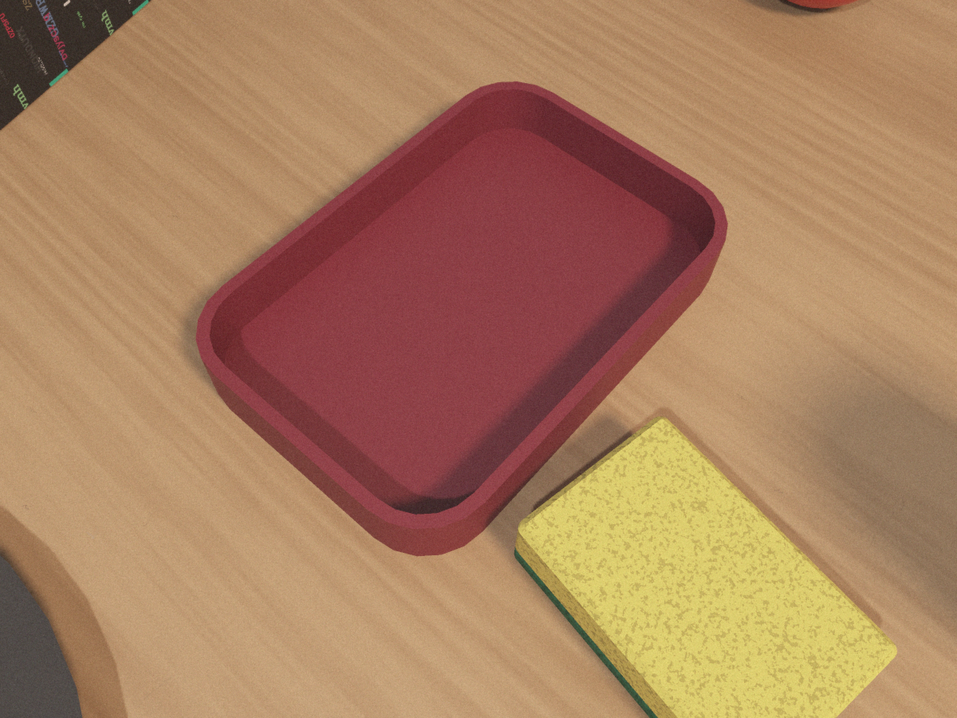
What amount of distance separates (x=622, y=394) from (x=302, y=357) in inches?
4.30

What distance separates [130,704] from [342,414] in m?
0.104

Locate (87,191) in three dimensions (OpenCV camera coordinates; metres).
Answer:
(-0.151, -0.064, 0.343)

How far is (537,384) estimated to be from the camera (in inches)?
11.77

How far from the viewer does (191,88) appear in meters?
0.373

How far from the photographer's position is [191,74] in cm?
37.8

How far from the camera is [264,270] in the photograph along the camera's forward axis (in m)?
0.298

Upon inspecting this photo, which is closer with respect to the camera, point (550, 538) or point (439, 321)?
point (550, 538)

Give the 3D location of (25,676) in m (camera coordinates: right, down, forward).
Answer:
(-0.120, 0.084, 0.236)

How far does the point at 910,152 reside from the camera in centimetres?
36.2

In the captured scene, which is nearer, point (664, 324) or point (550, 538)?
point (550, 538)

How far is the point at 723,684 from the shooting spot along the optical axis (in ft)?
0.751

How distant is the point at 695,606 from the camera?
239mm

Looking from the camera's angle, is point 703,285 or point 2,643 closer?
point 2,643

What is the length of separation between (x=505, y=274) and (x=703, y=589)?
0.134m

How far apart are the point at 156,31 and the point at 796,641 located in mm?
350

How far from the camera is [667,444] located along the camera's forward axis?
0.264 m
